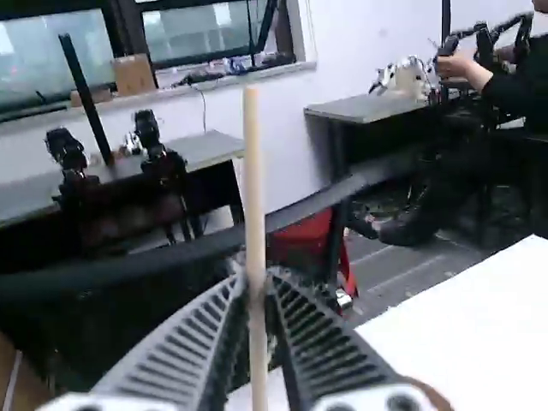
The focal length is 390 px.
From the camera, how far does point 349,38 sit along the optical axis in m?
2.300

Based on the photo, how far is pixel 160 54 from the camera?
1.951 meters

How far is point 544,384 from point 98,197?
1059mm

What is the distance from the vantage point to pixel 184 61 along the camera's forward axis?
200.5cm

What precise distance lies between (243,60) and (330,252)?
176.2cm

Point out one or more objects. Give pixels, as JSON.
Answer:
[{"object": "single chopstick", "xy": [252, 187]}]

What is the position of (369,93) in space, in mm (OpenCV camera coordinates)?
(595, -706, 2415)

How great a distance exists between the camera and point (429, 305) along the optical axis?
1.804ft

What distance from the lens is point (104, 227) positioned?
1226 millimetres

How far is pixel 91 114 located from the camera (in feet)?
4.129

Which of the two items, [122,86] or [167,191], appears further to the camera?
[122,86]

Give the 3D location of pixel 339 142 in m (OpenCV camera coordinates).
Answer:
(0.387, -0.382, 2.286)

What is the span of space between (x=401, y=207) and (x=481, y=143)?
0.783 meters

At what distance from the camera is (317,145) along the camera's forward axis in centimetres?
238.5

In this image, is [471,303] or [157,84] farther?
[157,84]

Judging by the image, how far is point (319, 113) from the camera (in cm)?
217.0

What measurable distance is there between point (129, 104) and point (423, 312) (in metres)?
1.686

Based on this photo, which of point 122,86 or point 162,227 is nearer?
point 162,227
